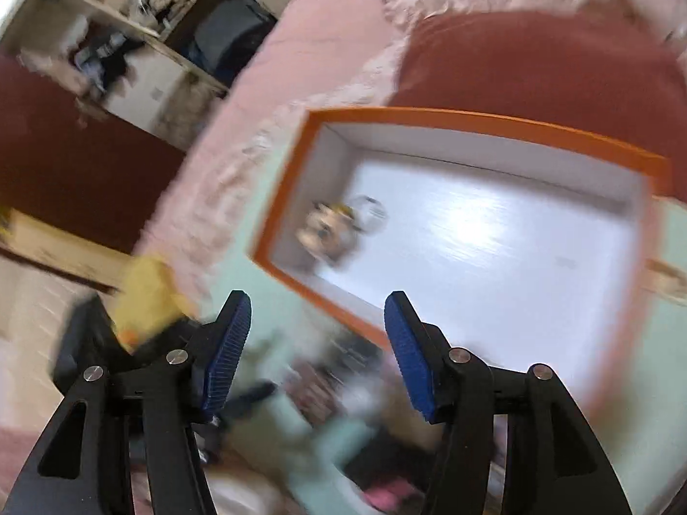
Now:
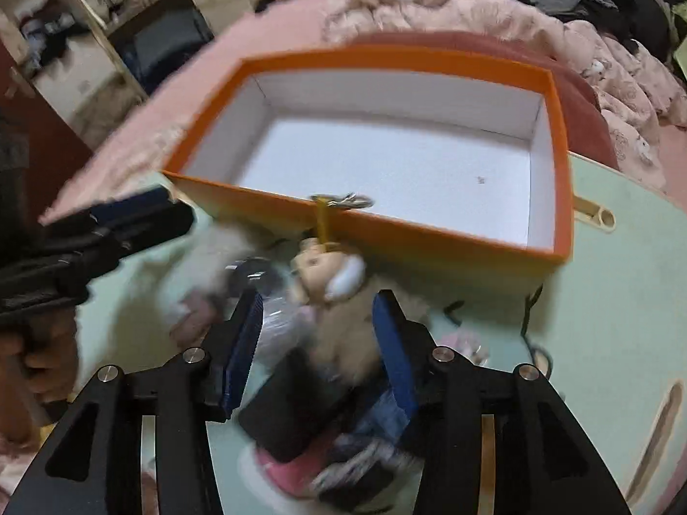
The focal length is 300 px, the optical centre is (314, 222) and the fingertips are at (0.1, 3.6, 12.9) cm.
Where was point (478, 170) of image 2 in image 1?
[568, 249]
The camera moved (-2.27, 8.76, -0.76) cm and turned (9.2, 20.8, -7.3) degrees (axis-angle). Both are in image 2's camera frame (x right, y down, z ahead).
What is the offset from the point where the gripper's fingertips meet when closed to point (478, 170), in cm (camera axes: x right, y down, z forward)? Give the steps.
Same point in image 1: (568, 249)
Lens distortion: too large to triangulate
Estimated depth ≈ 18.7 cm
Right of the camera ≈ 11.6 cm
Down from the camera ≈ -3.7 cm
Offset = (right, down, depth) - fingertips = (11.6, -3.7, 18.7) - (0.1, 3.6, 12.9) = (11.5, -7.3, 5.8) cm
Between the fingers? no
